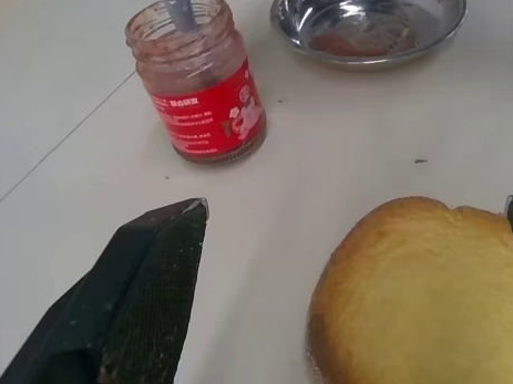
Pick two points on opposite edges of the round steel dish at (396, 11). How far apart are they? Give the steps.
Actual size ≈ 13.7 cm
Endpoints: (270, 19), (465, 8)
Apparent size = sqrt((465 - 270)^2 + (19 - 8)^2) = 195 px
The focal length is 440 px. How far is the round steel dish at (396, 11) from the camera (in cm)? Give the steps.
Distance = focal length * actual size / apparent size = 440 * 13.7 / 195 = 30.9 cm
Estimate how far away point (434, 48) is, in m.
0.278
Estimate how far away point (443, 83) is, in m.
0.280
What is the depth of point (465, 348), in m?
0.154
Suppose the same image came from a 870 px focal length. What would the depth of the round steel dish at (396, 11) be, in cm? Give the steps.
Distance = focal length * actual size / apparent size = 870 * 13.7 / 195 = 61.1 cm
